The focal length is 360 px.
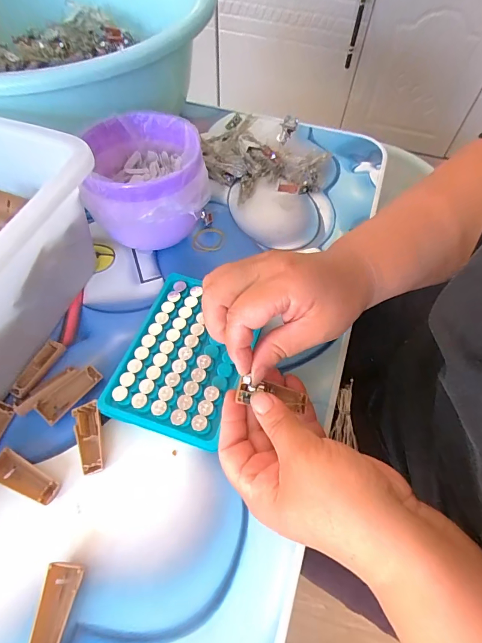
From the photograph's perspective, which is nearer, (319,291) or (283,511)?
(283,511)

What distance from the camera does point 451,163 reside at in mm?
315

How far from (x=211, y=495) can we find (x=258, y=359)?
0.336 ft

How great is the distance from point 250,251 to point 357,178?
172mm

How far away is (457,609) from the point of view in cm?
15.9

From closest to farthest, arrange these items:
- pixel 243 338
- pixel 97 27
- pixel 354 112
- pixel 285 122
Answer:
pixel 243 338, pixel 285 122, pixel 97 27, pixel 354 112

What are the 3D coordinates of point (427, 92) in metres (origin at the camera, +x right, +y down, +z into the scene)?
(0.488, -0.602, 0.954)

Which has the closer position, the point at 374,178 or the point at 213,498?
the point at 213,498

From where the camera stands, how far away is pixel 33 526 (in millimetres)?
243

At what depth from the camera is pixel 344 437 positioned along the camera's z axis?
27.8 cm

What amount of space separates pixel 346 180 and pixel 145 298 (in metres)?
0.274

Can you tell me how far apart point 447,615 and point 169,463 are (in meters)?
0.178

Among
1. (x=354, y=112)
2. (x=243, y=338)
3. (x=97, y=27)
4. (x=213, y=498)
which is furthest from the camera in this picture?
(x=354, y=112)

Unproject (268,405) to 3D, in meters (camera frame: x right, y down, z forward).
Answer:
(0.018, 0.054, 0.236)

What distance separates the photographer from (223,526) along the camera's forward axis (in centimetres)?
24.2

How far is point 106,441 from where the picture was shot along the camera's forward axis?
0.266 m

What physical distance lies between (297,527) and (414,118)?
1150 millimetres

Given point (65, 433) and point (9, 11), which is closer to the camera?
point (65, 433)

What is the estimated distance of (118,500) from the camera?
0.819 feet

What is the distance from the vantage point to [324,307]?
0.765 feet

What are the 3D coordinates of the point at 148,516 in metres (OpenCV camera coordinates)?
(-0.062, 0.132, 0.245)

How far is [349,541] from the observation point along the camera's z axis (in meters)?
0.177

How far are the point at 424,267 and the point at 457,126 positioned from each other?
98.6 cm
